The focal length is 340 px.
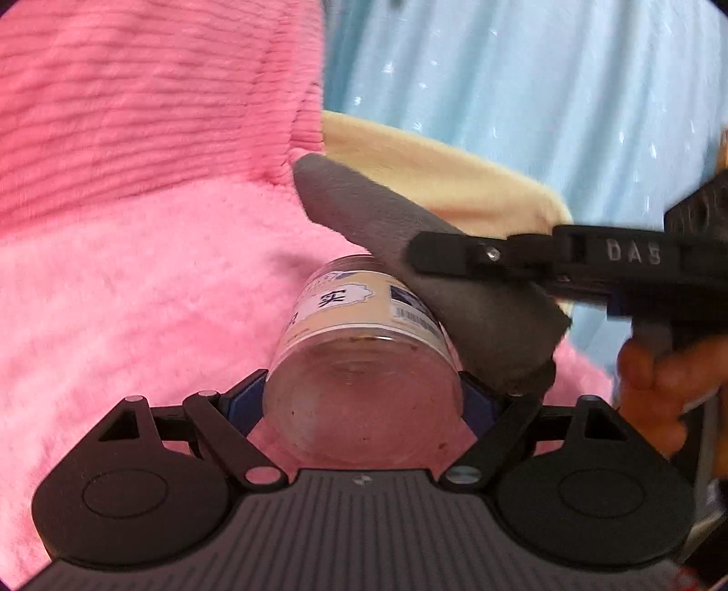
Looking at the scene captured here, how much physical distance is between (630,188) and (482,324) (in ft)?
1.829

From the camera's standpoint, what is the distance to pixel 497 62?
1.490 feet

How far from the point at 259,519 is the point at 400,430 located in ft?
0.229

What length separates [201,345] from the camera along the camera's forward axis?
0.591 ft

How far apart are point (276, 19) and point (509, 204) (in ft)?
1.379

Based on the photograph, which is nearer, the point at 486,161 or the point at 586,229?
the point at 586,229

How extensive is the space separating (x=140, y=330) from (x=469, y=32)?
633mm

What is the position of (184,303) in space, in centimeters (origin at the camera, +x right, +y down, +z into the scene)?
(-12.2, 0.2, 20.5)

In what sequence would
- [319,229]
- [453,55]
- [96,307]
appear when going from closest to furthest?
[96,307]
[319,229]
[453,55]

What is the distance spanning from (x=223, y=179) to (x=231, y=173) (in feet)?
0.054

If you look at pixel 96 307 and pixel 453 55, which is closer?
pixel 96 307

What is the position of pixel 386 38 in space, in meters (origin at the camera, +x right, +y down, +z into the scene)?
(0.038, -0.453, 0.455)

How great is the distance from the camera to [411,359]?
10.5cm

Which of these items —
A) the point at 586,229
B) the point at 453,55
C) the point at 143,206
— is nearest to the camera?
the point at 586,229

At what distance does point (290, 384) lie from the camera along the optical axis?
0.108 metres

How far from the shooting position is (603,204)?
1.566 ft

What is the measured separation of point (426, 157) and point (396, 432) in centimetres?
42.8

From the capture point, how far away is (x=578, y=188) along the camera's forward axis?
0.494 meters

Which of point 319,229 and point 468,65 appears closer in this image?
point 319,229

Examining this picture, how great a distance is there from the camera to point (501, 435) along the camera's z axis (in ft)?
0.237

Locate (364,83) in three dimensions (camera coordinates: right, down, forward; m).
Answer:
(-0.002, -0.378, 0.503)

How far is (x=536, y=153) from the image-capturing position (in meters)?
0.506

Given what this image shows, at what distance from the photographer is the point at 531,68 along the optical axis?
1.445ft
